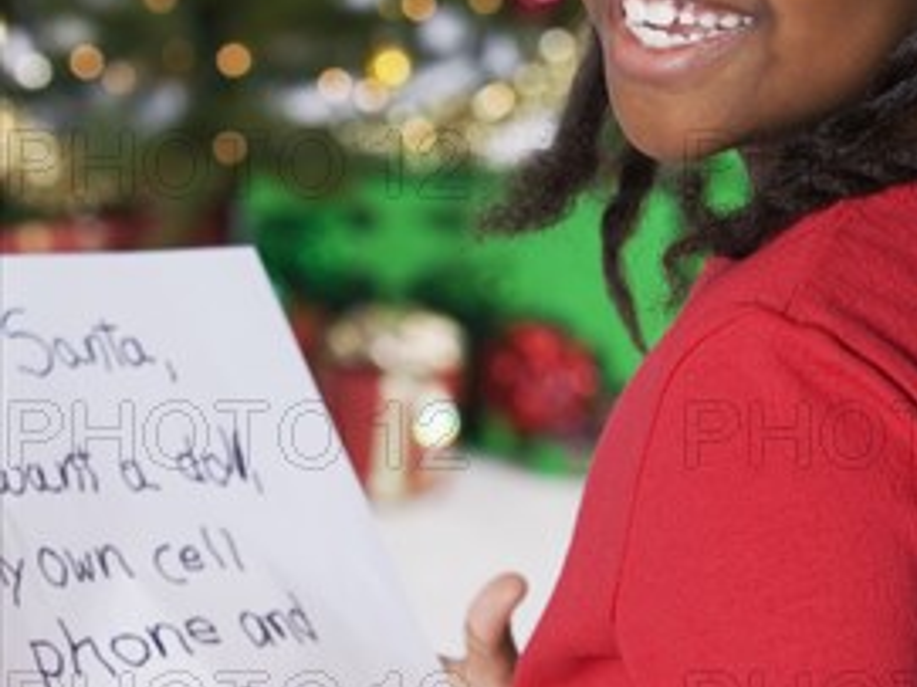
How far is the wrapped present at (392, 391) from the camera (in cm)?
275.8
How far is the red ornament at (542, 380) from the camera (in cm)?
281.2
